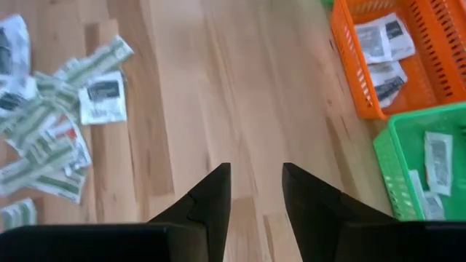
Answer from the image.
- Toward the green basket seen at [398, 143] in the image: is the orange basket seen at [432, 17] moved up or down?
- Down.
- The spot occupied by the white packet seen at [439, 141] is where the orange basket seen at [432, 17] needs to end up; what move in the camera's left/right, up/down and forward/back directions gets it there?
- 0 in to the right, 5 in down, 0 in back.
- Is the white packet narrow enough for a 2 in grip? Return a boolean.
- True
- Give the horizontal direction the green basket seen at [398, 143] has to move in to be centred in the image.
- Left.
